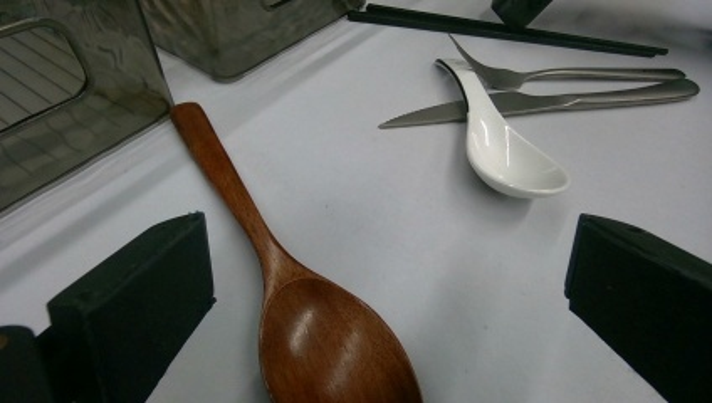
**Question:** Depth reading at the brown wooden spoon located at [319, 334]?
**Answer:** 11.8 cm

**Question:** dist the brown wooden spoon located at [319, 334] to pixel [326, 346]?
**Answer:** 0.4 cm

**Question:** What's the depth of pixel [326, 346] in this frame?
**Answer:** 11.6 cm

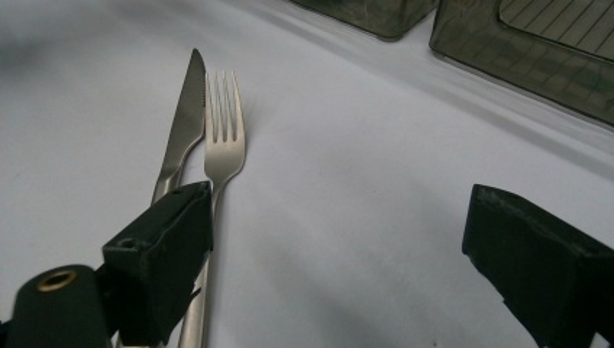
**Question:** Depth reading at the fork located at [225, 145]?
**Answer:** 18.0 cm

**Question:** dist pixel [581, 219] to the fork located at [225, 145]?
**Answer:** 17.3 cm

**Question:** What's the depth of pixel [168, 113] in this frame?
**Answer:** 20.4 cm

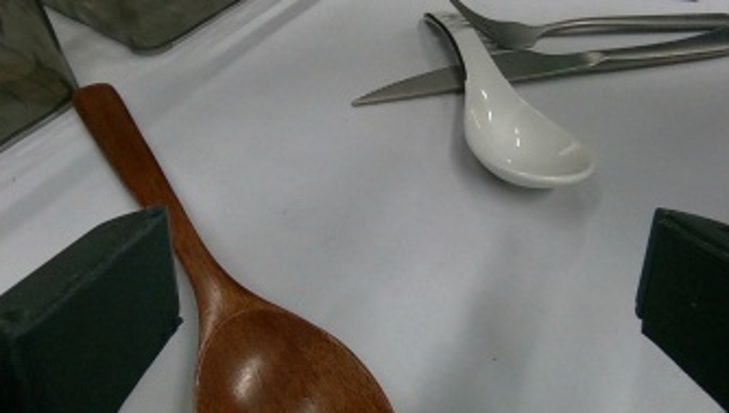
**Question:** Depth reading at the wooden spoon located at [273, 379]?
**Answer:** 11.8 cm

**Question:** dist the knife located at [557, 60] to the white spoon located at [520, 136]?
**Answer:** 7.3 cm

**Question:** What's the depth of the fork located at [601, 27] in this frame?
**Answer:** 25.3 cm

